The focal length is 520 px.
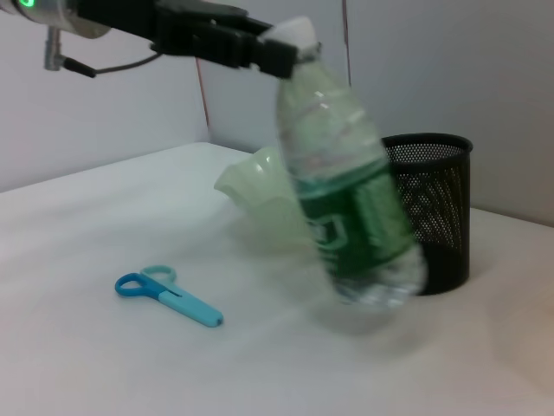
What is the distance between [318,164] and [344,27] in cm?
36.0

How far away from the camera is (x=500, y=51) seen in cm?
46.2

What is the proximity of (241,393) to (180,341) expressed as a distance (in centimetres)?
7.7

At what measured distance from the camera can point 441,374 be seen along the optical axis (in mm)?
314

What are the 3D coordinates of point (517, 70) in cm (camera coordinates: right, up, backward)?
(20.2, 11.9, -45.6)

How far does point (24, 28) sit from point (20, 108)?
11.6 centimetres

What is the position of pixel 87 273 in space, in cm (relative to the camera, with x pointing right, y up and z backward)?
(-18.4, -6.1, -49.8)

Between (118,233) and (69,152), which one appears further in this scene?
(69,152)

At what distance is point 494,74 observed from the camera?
474 mm

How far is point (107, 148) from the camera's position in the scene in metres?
0.879

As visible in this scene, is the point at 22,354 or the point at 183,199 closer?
the point at 22,354

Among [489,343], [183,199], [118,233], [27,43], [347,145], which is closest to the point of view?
[347,145]

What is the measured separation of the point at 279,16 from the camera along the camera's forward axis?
0.698 metres

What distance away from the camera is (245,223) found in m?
0.572

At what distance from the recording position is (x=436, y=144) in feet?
1.373

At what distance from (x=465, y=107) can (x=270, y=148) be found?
21.7 cm

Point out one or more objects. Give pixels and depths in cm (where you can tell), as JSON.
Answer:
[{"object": "bottle", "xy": [354, 216], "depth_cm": 30.2}, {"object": "black mesh pen holder", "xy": [438, 203]}]

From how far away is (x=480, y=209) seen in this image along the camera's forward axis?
1.753ft
